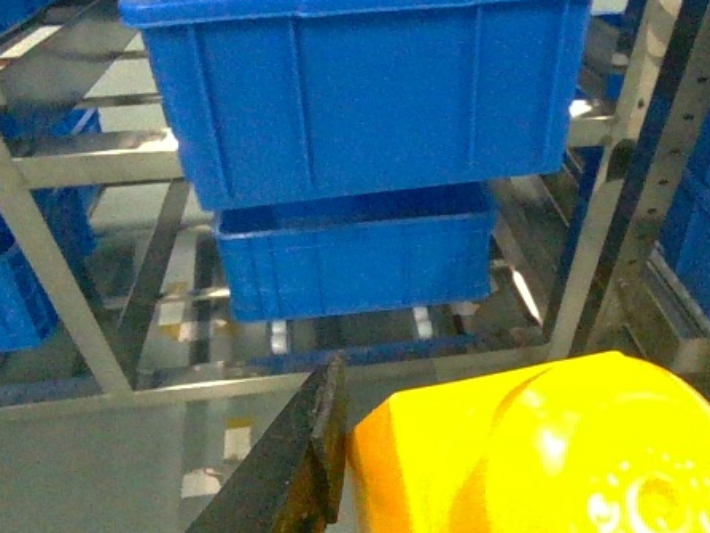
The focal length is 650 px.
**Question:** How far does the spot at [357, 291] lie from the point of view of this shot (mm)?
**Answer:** That's 1036 mm.

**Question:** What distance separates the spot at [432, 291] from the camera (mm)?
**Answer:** The spot at [432, 291] sits about 1048 mm away.

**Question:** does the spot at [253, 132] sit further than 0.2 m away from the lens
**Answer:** yes

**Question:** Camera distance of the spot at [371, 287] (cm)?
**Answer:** Looks like 103.2 cm.

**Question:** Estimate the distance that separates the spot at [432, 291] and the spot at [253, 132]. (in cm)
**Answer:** 59.3 cm or so.

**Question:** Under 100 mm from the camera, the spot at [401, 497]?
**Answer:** yes

